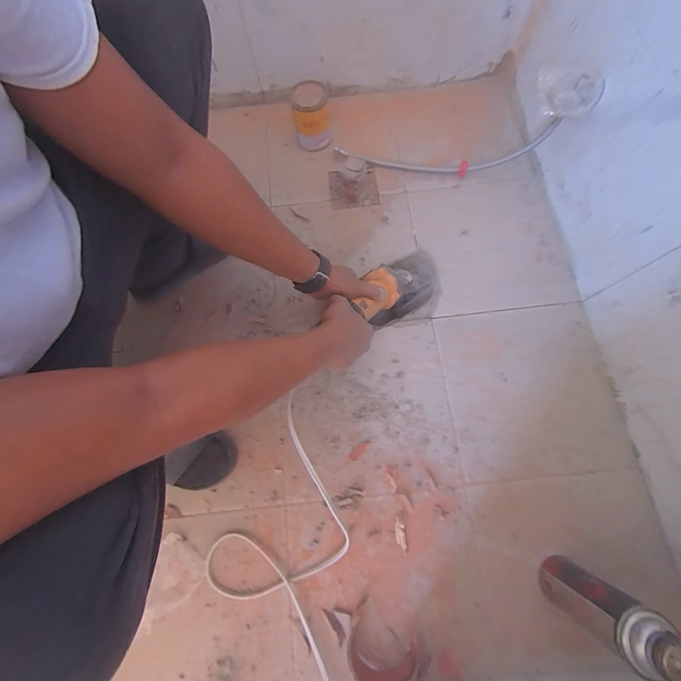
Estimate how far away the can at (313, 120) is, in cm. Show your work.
Endpoints: (307, 80), (313, 151)
True span ≈ 15.8 cm
Apparent span = √((313 - 307)² + (151 - 80)²) = 71 px
Focal length ≈ 320 px
Distance from the camera = focal length × true span / apparent span = 320 × 15.8 / 71 = 71.2 cm
